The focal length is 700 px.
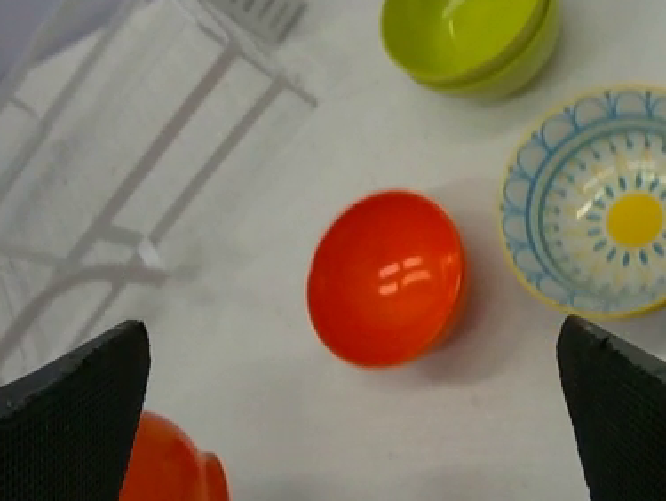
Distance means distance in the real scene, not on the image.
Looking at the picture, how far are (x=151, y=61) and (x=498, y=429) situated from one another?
542 millimetres

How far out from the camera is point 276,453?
512 mm

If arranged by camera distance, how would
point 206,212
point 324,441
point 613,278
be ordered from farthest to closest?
point 206,212, point 324,441, point 613,278

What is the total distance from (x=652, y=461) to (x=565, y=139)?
1.019 ft

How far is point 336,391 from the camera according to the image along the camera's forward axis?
0.495m

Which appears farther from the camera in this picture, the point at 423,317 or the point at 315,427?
the point at 315,427

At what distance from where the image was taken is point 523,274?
36.6 cm

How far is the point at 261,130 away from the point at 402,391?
273 millimetres

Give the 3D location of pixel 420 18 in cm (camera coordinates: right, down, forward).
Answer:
(6.0, -15.9, 47.2)

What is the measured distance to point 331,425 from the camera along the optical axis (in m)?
0.490

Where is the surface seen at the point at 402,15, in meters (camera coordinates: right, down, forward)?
(0.047, -0.159, 0.465)

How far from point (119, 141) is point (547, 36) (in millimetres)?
486

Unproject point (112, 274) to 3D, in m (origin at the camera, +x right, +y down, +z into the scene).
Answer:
(-0.158, 0.017, 0.510)

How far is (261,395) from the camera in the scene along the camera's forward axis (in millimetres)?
534

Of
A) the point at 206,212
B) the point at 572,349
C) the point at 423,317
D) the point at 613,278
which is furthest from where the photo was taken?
the point at 206,212

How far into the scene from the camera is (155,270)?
1.771 ft

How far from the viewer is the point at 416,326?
1.464 ft

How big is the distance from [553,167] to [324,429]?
23.8 centimetres

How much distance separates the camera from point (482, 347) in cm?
43.8

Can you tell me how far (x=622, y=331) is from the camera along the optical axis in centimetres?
39.0

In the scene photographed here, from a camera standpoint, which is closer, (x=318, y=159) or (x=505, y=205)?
(x=505, y=205)

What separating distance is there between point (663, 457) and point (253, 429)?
461mm

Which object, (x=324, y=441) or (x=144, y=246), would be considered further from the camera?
(x=144, y=246)
